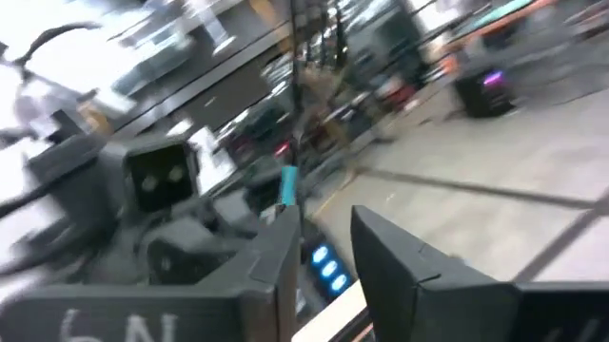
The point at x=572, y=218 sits 156.3 centimeters from the camera.
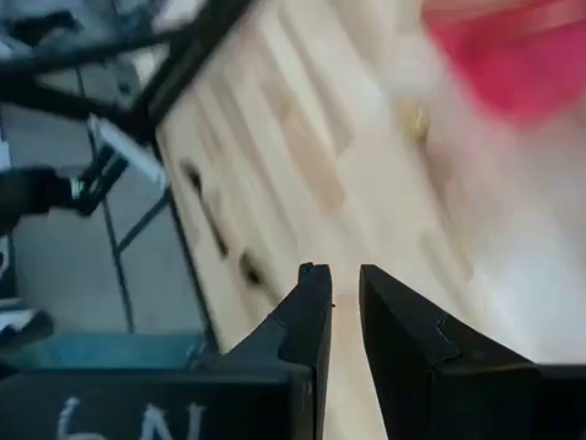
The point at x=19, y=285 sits 388.9 centimeters from the camera.
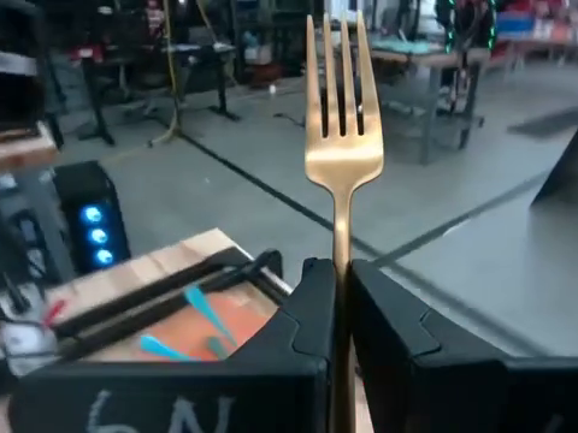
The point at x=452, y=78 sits 340.8 centimeters from the camera.
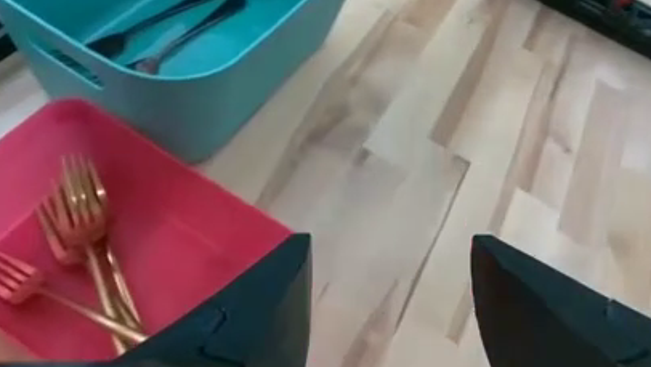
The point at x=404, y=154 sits 43.7 centimeters from the camera.
